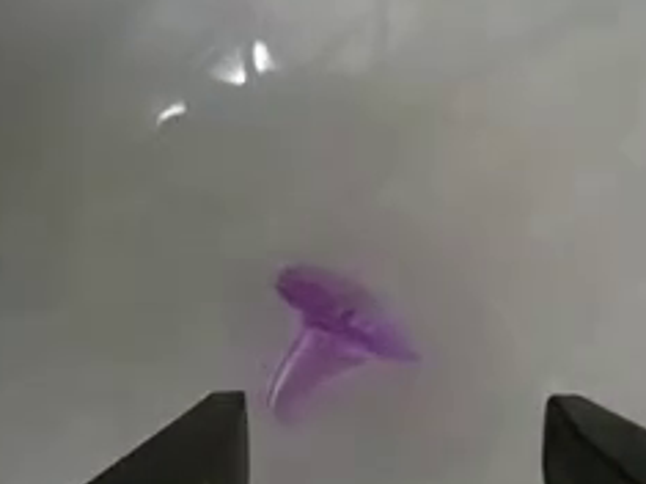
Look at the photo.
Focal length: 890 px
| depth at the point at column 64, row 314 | 11.9 cm |
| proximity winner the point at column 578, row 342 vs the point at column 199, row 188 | The point at column 199, row 188 |
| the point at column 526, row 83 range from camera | 13.3 cm |
